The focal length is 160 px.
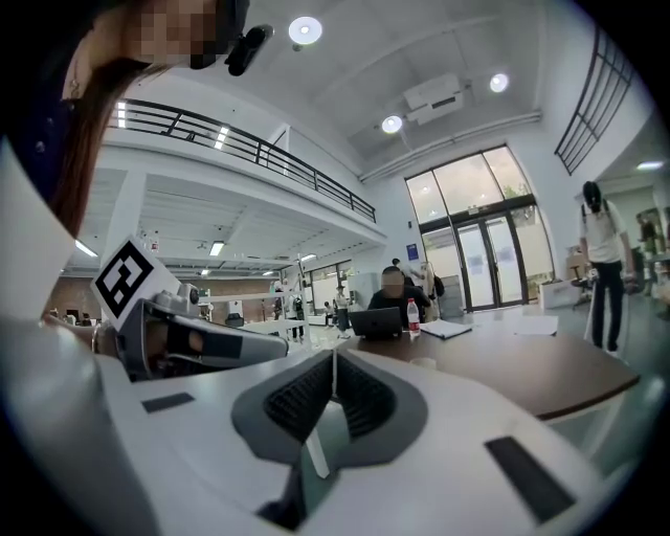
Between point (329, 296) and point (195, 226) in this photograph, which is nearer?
point (195, 226)

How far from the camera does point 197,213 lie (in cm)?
202.3

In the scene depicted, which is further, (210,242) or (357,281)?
(357,281)

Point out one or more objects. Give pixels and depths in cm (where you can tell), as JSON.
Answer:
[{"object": "glass doors", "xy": [492, 266]}, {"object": "blue sign", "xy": [416, 253], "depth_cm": 398.6}]

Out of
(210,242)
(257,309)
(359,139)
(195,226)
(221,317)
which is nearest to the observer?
(195,226)

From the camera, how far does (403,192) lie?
166.24 inches

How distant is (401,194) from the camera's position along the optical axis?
426.5 centimetres

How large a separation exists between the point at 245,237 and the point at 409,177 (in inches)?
195.94

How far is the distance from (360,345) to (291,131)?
442.6 cm

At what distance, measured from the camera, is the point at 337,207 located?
2.850 meters

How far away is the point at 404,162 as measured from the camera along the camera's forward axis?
392.0 cm

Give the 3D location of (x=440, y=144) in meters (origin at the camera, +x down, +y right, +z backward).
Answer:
(-3.445, 2.839, -3.188)

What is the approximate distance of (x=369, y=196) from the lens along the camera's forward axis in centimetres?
488.9

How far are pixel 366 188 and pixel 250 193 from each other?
4.236 metres

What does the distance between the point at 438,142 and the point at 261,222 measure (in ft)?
16.009

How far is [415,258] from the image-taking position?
3.995 meters

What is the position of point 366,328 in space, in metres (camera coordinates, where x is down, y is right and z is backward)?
(0.349, 0.183, -0.913)

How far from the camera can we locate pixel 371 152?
4487 millimetres
